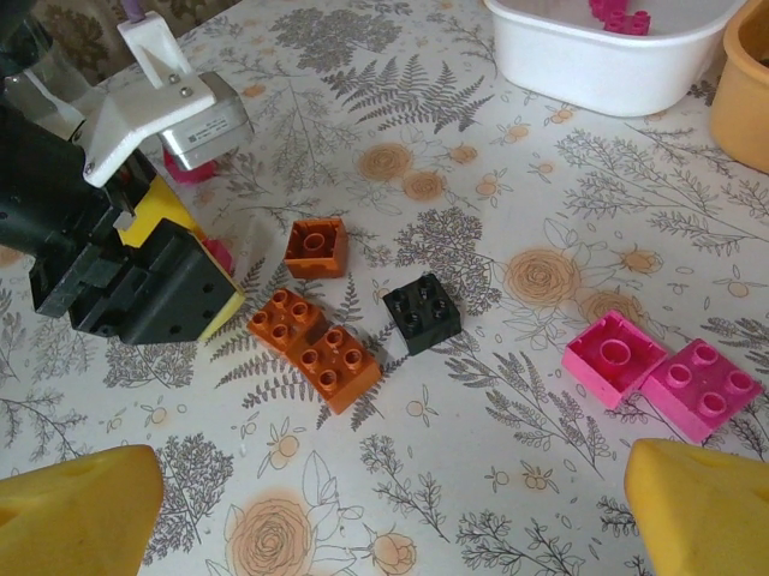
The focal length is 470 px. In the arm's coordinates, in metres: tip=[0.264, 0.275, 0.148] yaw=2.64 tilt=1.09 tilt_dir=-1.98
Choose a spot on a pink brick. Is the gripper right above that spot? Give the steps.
Pink brick: at (698, 389)
Going straight down, the gripper lands at: (446, 554)
Error right in the image ≈ 0.115 m
Error up in the image ≈ 0.055 m
Image right, in the arm's axes = (cos(yaw), sin(yaw)) = (cos(2.64), sin(2.64)) = (-0.877, 0.481)
Image up, in the arm's axes = (-sin(yaw), cos(yaw)) = (-0.481, -0.877)
Move = error right * image right + error up * image up = 0.115 * (-0.877, 0.481) + 0.055 * (-0.481, -0.877) = (-0.127, 0.007) m
Target = tip + move = (0.264, 0.275) + (-0.127, 0.007) = (0.137, 0.282) m
Length of the move = sqrt((-0.127)^2 + 0.007^2) = 0.127 m
Lined up (within 0.02 m)? 0.127 >= 0.02, so no
